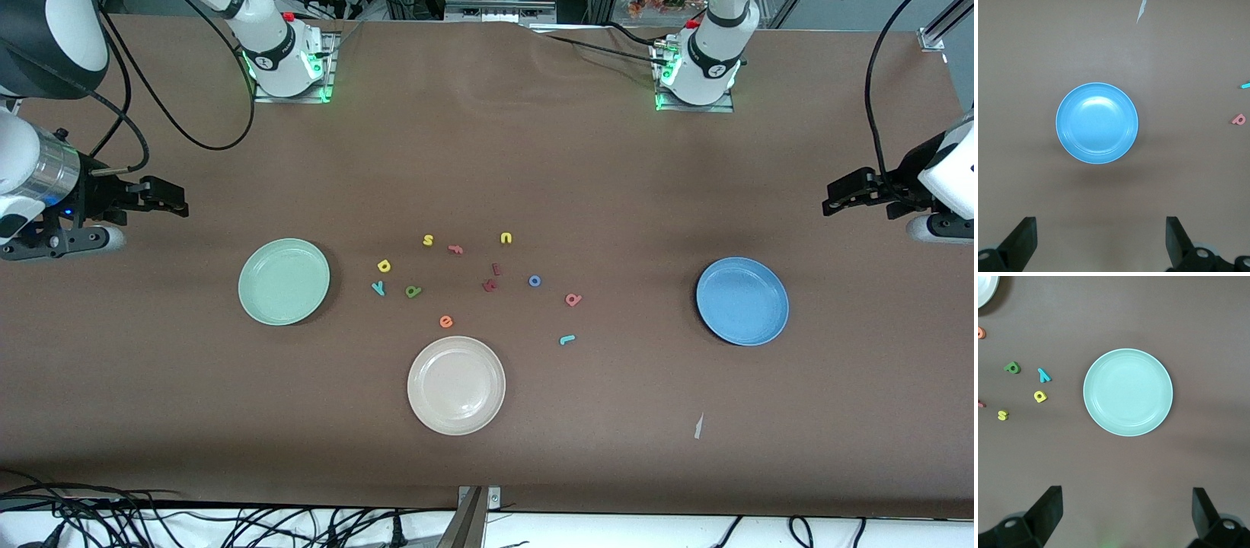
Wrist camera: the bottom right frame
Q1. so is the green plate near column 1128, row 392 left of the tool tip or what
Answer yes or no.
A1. yes

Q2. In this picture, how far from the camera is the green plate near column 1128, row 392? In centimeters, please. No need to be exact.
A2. 51

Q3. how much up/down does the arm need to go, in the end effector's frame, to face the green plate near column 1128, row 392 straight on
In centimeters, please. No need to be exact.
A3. up 6

